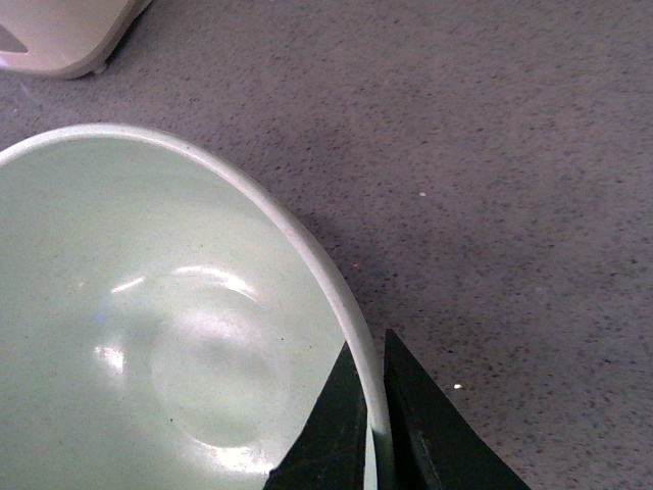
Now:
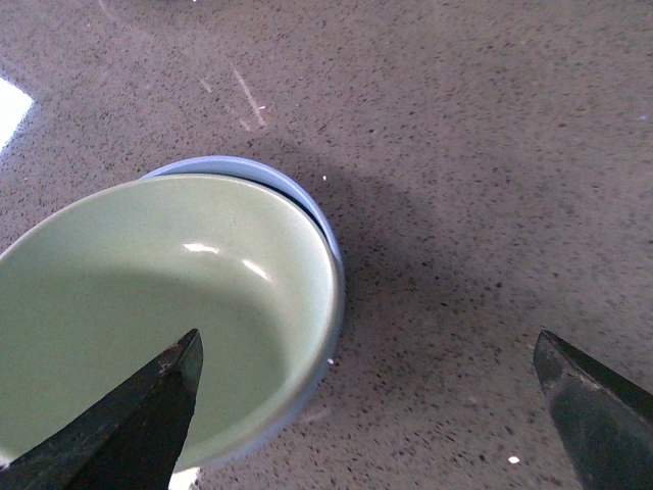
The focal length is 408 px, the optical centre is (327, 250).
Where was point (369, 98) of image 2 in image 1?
[272, 142]
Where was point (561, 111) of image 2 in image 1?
[422, 132]
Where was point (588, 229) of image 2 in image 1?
[453, 220]
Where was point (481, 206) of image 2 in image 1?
[371, 216]
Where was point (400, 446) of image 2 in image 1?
hidden
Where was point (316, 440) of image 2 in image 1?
hidden
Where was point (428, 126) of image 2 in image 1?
[321, 158]
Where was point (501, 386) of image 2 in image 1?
hidden
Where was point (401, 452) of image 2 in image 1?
hidden
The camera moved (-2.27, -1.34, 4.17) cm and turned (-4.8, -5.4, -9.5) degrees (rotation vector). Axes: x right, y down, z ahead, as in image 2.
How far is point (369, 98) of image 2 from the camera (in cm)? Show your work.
Same point in image 1: (272, 142)
Lens distortion: small
With the camera's turn undone = (272, 142) rotated by (4.8, 5.4, 9.5) degrees = (331, 101)
Disparity in x = 331 − 369 = -38 px
Pixels from centre = 331 − 327 = 4 px
Depth = (focal length × move right − pixels from centre × move ahead) ÷ disparity = (408 × (-2.27) − 4 × 4.17) ÷ (-38) = (-926.16 − 16.68) ÷ (-38) = -942.84 ÷ (-38) = 24.8 cm
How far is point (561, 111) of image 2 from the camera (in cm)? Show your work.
Same point in image 1: (422, 132)
Lens distortion: small
With the camera's turn undone = (422, 132) rotated by (4.8, 5.4, 9.5) degrees = (489, 112)
Disparity in x = 489 − 561 = -72 px
Pixels from centre = 489 − 327 = 162 px
Depth = (focal length × move right − pixels from centre × move ahead) ÷ disparity = (408 × (-2.27) − 162 × 4.17) ÷ (-72) = (-926.16 − 675.54) ÷ (-72) = -1601.7 ÷ (-72) = 22.2 cm
